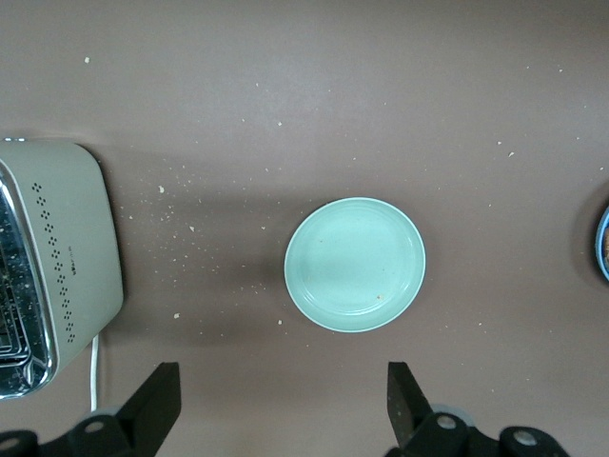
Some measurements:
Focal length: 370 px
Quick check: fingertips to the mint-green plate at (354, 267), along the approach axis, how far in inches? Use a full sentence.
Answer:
The approach depth from the fingertips to the mint-green plate is about 14.5 inches.
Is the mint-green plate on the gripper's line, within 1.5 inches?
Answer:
no
